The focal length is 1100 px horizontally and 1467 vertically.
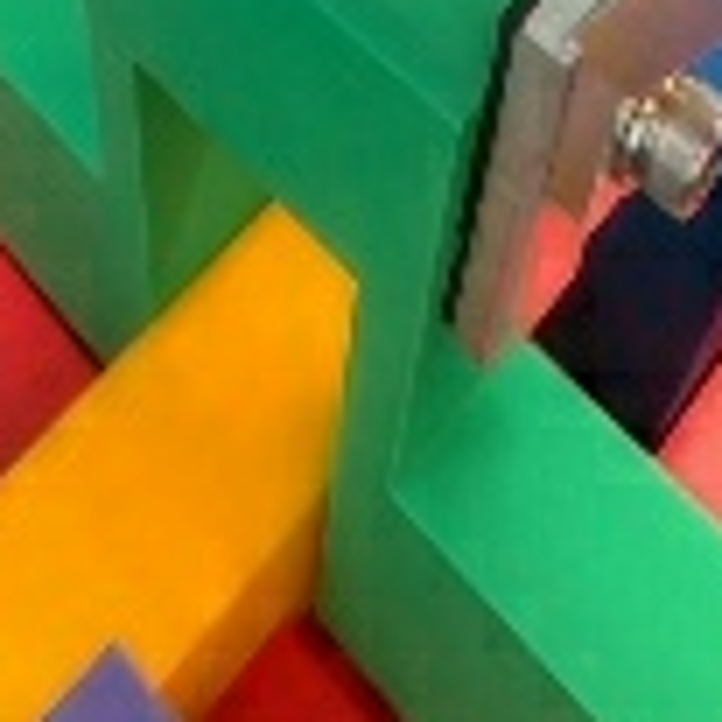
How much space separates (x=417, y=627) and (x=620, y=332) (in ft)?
0.198

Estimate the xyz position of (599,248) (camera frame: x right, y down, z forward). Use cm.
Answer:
(4.2, -1.5, 20.0)

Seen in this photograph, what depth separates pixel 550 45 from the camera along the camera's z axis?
110mm

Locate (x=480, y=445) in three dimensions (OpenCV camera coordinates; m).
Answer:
(0.017, 0.009, 0.168)

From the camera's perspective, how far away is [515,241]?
0.126 m

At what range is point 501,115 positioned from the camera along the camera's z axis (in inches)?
4.69

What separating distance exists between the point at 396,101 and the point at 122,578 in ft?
0.247

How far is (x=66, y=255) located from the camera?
8.22 inches

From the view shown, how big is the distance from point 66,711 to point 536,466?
0.245 feet

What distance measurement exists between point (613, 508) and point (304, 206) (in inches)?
2.29

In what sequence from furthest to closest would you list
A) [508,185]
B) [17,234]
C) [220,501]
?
[17,234], [220,501], [508,185]

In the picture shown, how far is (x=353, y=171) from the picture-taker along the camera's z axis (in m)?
0.132

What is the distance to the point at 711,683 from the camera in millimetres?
154

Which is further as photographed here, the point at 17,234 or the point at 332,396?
the point at 17,234

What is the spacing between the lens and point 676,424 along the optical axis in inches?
8.67

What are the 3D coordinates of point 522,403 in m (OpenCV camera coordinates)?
(0.024, 0.005, 0.172)

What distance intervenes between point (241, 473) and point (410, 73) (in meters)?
0.071

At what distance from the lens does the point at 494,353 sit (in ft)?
0.449

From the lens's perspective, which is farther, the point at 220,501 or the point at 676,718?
the point at 220,501

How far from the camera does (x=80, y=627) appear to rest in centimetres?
16.1

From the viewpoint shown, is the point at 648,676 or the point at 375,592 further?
the point at 375,592

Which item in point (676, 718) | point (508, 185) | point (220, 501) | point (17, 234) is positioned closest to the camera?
point (508, 185)

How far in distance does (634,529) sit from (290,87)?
0.071m
